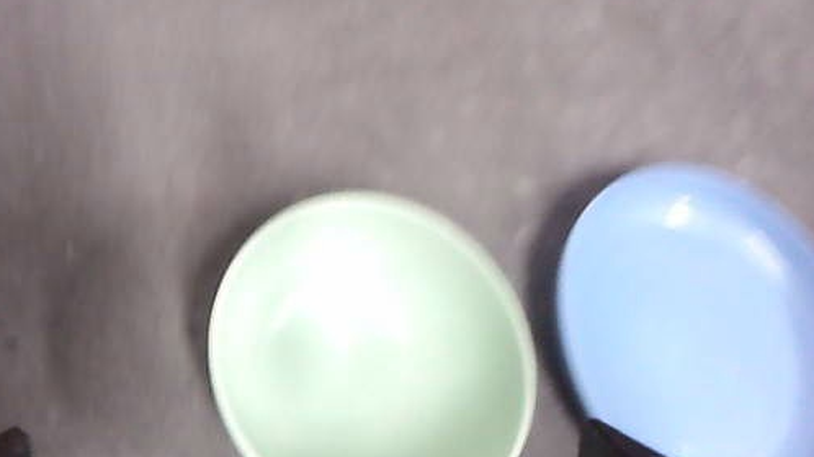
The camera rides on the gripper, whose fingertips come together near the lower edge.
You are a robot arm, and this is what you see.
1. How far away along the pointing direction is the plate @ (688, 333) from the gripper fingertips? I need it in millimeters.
264 mm
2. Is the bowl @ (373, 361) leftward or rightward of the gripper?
right
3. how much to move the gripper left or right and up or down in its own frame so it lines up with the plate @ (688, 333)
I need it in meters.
0.207 m to the right, 0.106 m down
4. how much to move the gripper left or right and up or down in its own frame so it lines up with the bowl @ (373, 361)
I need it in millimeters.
30 mm to the right, 93 mm down
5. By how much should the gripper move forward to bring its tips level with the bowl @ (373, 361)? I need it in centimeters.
20.6 cm
